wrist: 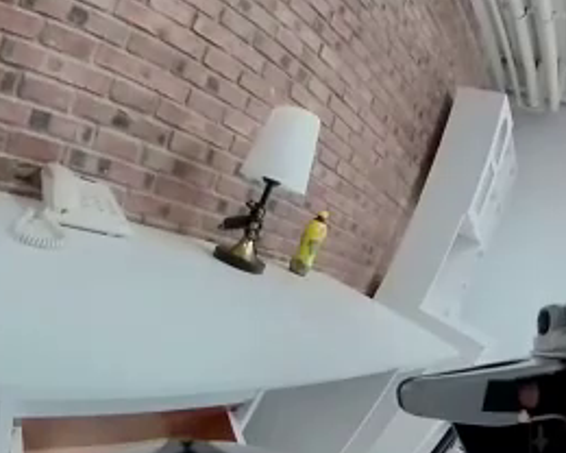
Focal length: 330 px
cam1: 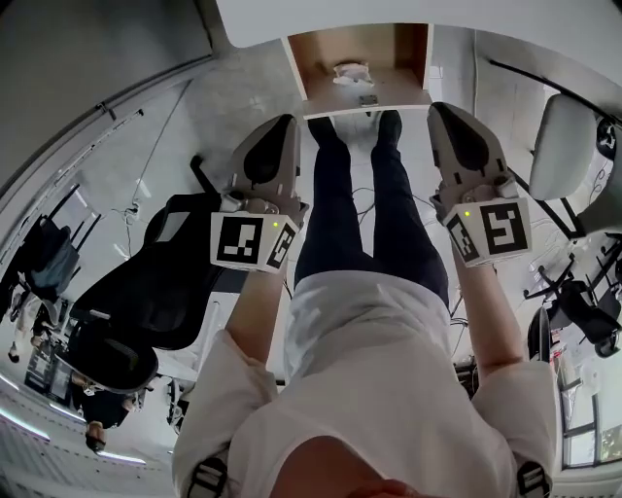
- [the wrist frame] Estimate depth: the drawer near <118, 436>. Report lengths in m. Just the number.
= 0.341
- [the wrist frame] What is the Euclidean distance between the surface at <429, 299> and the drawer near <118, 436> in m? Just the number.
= 1.894
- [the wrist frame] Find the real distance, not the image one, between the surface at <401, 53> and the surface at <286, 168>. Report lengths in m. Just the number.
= 1.113
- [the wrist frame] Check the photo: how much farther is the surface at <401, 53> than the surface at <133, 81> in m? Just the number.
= 0.767
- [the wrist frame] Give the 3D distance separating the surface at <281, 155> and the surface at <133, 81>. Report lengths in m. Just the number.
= 0.379
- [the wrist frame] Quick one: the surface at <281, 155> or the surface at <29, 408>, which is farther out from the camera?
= surface at <281, 155>
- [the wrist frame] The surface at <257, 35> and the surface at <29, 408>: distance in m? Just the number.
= 1.004
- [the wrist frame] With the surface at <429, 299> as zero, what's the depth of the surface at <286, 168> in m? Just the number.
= -1.161
